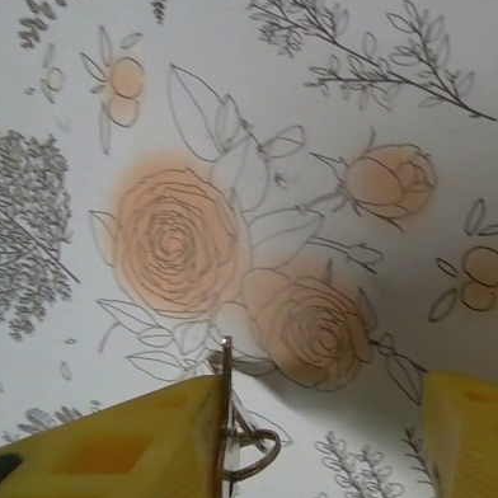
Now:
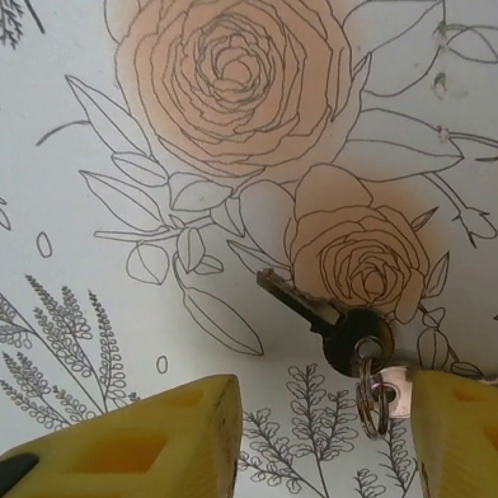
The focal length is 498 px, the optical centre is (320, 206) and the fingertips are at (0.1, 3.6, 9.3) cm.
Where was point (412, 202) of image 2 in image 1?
[313, 265]
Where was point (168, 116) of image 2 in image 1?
[153, 293]
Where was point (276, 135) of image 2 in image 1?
[212, 270]
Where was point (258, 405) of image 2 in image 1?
[313, 492]
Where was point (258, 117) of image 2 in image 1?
[198, 265]
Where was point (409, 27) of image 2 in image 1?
[243, 160]
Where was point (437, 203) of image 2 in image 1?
[329, 256]
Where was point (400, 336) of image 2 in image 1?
[373, 373]
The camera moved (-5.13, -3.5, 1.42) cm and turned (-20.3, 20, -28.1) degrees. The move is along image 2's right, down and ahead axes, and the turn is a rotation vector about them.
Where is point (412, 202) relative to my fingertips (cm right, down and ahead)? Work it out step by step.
Same point in image 1: (313, 265)
Lens distortion: small
Corrected for the turn = (313, 265) rotated by (20.3, -20, 28.1) degrees = (149, 32)
Shift in x = 149 − 412 = -263 px
Pixels from centre = 149 − 320 = -171 px
Depth = (focal length × move right − pixels from centre × move ahead) ÷ shift = (498 × (-5.13) − (-171) × 1.42) ÷ (-263) = (-2554.74 − (-242.82)) ÷ (-263) = -2311.92 ÷ (-263) = 8.8 cm
Right of the camera = (x − centre x) × depth ÷ focal length = (412 − 320) × 8.8 ÷ 498 = 1.6 cm
Down from the camera = (y − centre y) × depth ÷ focal length = (202 − 206) × 8.8 ÷ 498 = -0.1 cm
From the fingertips = (right, down, depth) − fingertips = (1.6, -0.1, 8.8) − (0.1, 3.6, 9.3) = (1.5, -3.7, -0.5) cm
Between the fingers? no
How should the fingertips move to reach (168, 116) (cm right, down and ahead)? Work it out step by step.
Same point in image 1: (153, 293)
Lens distortion: small
Corrected for the turn = (153, 293) rotated by (20.3, -20, 28.1) degrees = (-62, -44)
Shift in x = -62 − 168 = -230 px
Pixels from centre = -62 − 320 = -382 px
Depth = (focal length × move right − pixels from centre × move ahead) ÷ shift = (498 × (-5.13) − (-382) × 1.42) ÷ (-230) = (-2554.74 − (-542.44)) ÷ (-230) = -2012.3 ÷ (-230) = 8.7 cm
Right of the camera = (x − centre x) × depth ÷ focal length = (168 − 320) × 8.7 ÷ 498 = -2.7 cm
Down from the camera = (y − centre y) × depth ÷ focal length = (116 − 206) × 8.7 ÷ 498 = -1.6 cm
From the fingertips = (right, down, depth) − fingertips = (-2.7, -1.6, 8.7) − (0.1, 3.6, 9.3) = (-2.8, -5.2, -0.6) cm
Between the fingers? no
